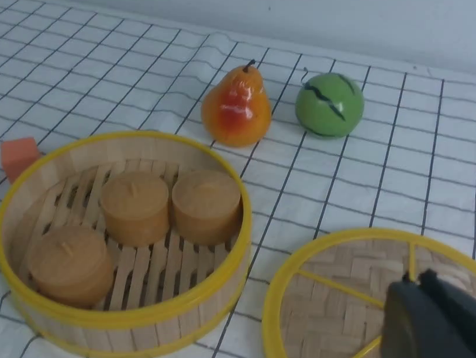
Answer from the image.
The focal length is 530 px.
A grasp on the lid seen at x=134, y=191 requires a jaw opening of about 6.0 cm.
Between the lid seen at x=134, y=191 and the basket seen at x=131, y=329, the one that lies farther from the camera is the lid.
